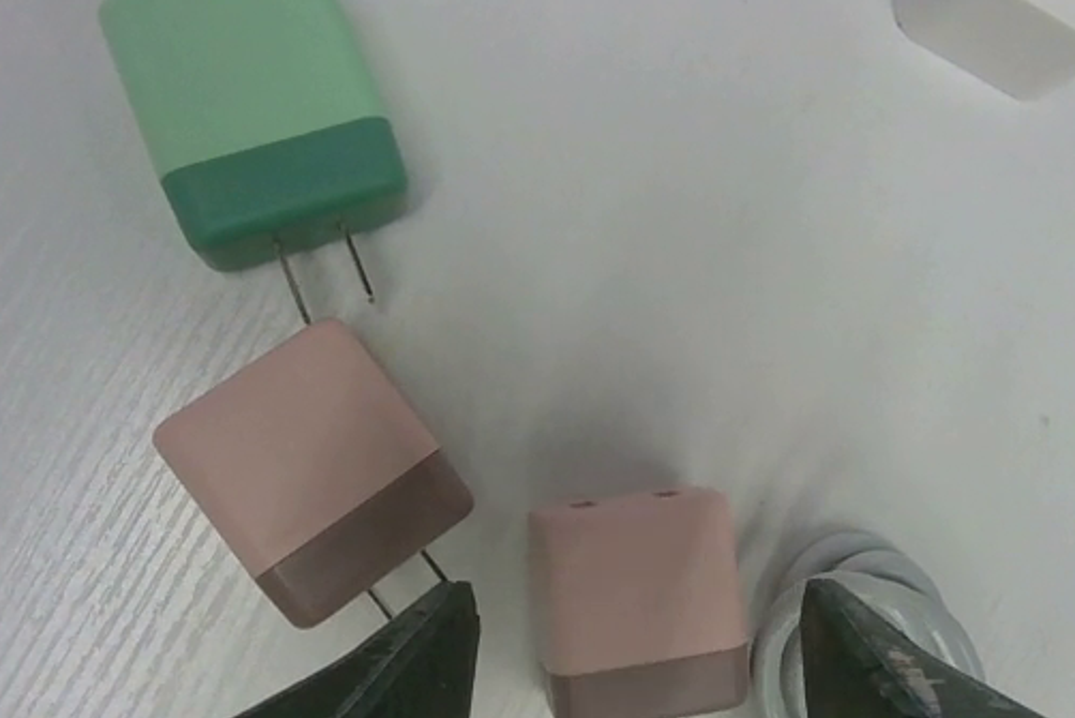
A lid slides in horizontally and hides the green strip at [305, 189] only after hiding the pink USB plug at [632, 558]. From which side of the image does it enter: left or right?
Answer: right
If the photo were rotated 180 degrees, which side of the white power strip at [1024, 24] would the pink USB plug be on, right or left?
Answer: right
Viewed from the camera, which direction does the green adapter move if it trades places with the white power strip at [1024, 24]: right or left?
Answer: right
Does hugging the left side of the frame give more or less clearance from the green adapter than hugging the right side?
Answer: less
